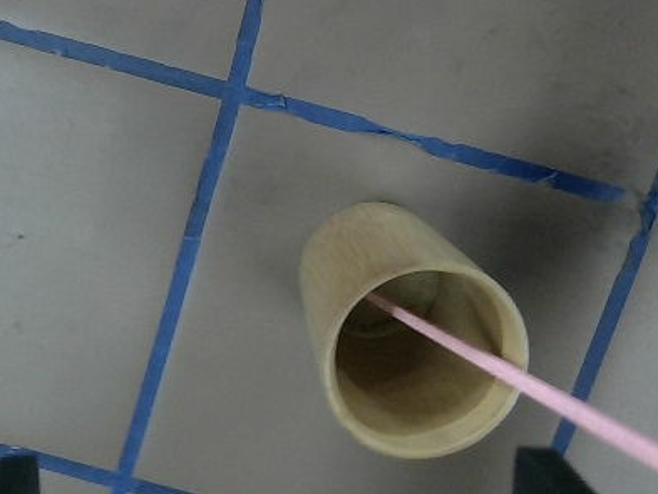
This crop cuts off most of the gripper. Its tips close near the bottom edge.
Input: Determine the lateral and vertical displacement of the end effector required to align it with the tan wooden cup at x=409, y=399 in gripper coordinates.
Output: Right by 7.6 cm and down by 5.5 cm
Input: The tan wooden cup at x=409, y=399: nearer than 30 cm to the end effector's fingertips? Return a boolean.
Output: True
